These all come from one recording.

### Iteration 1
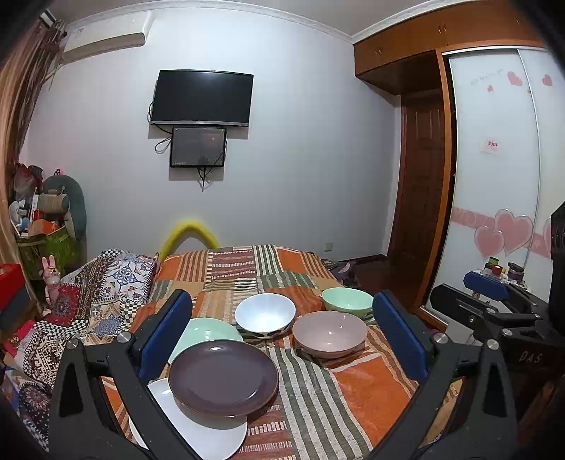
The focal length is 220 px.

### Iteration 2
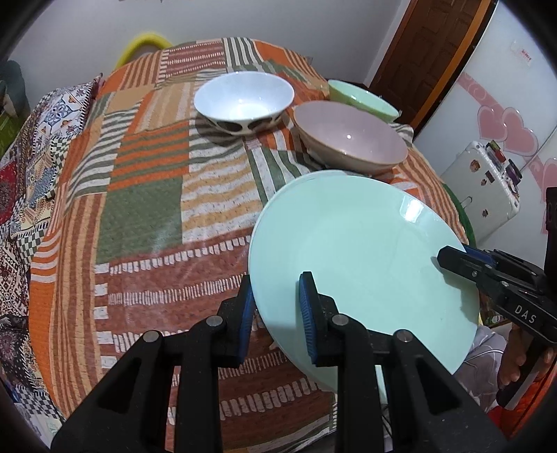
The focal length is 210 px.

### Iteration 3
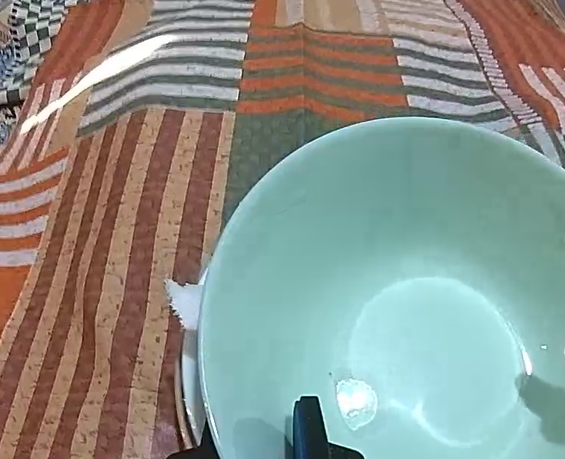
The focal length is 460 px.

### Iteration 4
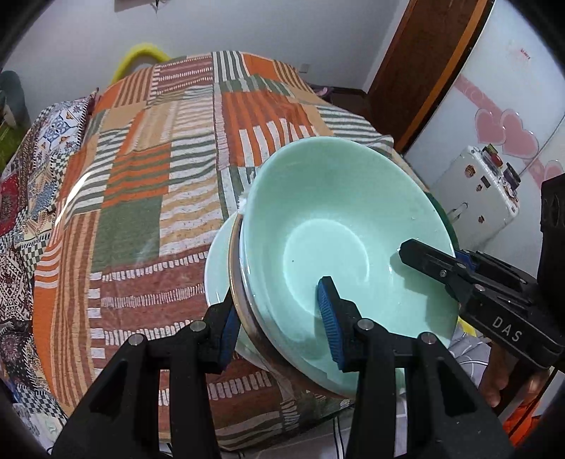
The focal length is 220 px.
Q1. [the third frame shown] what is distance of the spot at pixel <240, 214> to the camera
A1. About 11.7 cm.

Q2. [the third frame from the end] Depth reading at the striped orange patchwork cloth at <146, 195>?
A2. I'd say 21.3 cm.

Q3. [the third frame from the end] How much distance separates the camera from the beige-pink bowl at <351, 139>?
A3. Maybe 28.2 cm.

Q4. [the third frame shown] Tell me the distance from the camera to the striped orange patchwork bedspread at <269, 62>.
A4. It's roughly 32.3 cm from the lens.

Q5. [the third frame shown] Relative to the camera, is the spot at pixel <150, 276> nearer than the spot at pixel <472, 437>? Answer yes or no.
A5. No.

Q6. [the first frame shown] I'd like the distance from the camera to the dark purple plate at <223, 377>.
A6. Its depth is about 31.8 cm.

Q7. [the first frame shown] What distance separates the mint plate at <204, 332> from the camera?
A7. Its depth is about 45.1 cm.

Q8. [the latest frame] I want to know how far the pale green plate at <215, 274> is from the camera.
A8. About 18.9 cm.

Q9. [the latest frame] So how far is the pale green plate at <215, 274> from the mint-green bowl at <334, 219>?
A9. I'd say 11.7 cm.

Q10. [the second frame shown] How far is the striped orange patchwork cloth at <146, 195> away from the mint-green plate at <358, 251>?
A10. Looks like 22.8 cm.

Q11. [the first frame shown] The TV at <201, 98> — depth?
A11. Roughly 125.4 cm.

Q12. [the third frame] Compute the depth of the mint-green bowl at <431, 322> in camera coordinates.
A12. About 15.6 cm from the camera.

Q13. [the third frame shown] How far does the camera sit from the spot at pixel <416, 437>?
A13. Depth: 13.7 cm.

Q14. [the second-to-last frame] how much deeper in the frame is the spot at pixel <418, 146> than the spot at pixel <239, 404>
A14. It's 4.3 cm deeper.

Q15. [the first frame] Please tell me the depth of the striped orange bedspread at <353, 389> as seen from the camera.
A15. It's 28.5 cm away.

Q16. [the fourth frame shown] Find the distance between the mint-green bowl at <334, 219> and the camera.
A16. I'd estimate 15.2 cm.

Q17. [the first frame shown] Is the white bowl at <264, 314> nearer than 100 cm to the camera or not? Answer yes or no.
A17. Yes.

